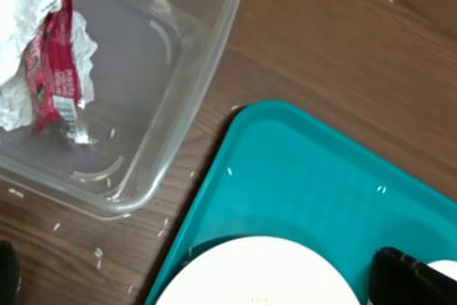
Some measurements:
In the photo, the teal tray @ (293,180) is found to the right of the gripper.
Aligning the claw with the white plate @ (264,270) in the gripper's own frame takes 5.4 centimetres right and 15.3 centimetres down.
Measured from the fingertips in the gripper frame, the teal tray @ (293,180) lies 8.8 centimetres right, 11.2 centimetres down and 20.5 centimetres forward.
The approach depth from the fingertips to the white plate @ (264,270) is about 14.1 centimetres.
